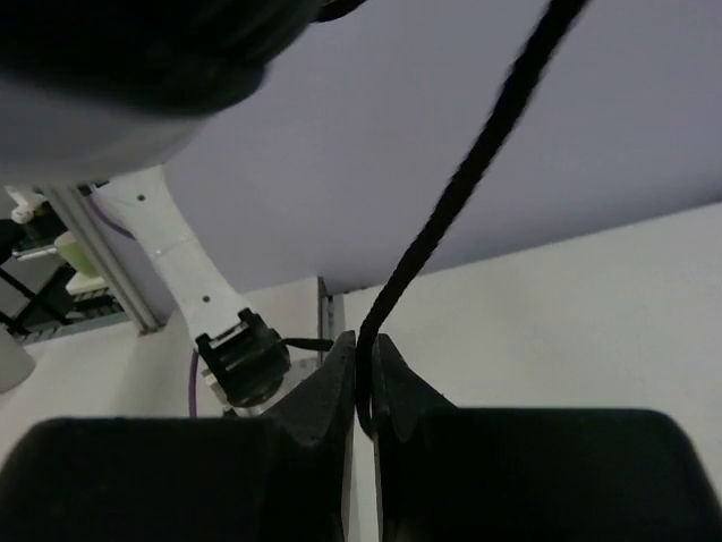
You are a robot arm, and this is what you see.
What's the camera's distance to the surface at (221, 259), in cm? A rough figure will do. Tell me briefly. The surface at (221, 259) lies at roughly 74cm from the camera.
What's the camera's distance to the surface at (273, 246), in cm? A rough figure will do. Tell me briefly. The surface at (273, 246) lies at roughly 73cm from the camera.
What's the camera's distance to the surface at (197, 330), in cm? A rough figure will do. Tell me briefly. The surface at (197, 330) lies at roughly 43cm from the camera.
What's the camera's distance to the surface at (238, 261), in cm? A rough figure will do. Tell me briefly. The surface at (238, 261) lies at roughly 74cm from the camera.
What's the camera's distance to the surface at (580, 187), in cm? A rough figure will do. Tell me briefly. The surface at (580, 187) lies at roughly 69cm from the camera.
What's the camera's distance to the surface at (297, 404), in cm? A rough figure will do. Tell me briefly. The surface at (297, 404) lies at roughly 9cm from the camera.
